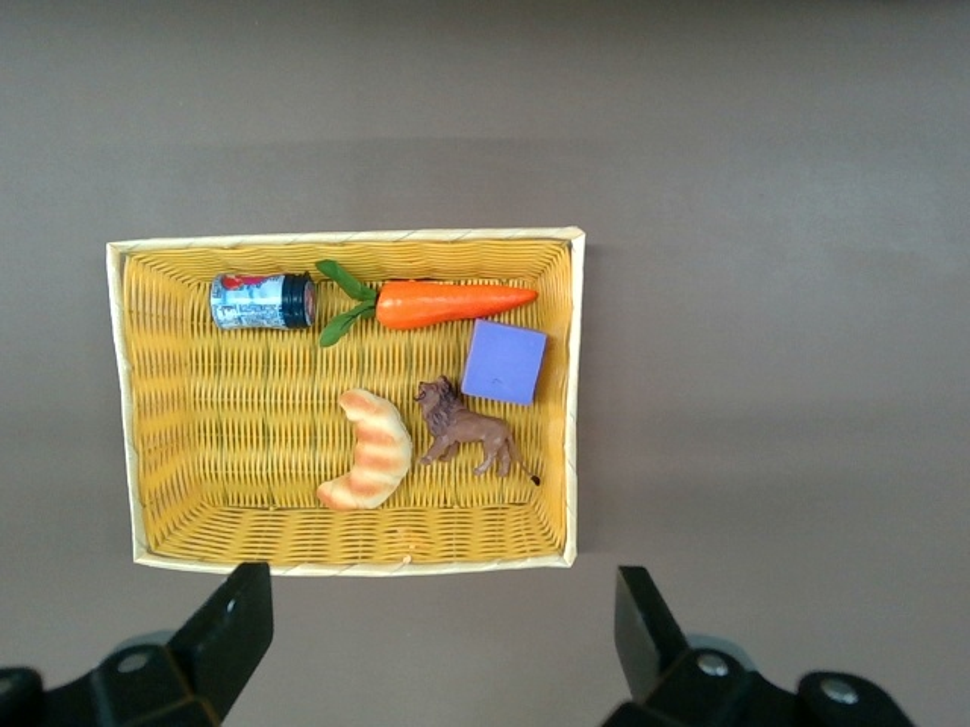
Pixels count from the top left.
Find the true width of the small can.
about 0.044m
How wide does the purple block measure?
about 0.059m
Estimate the physical length of the small can from the picture.
about 0.084m
What would you say the width of the yellow basket is?
about 0.381m
What distance is there between the yellow basket at [237, 427] and the purple block at [503, 364]?
about 0.265m
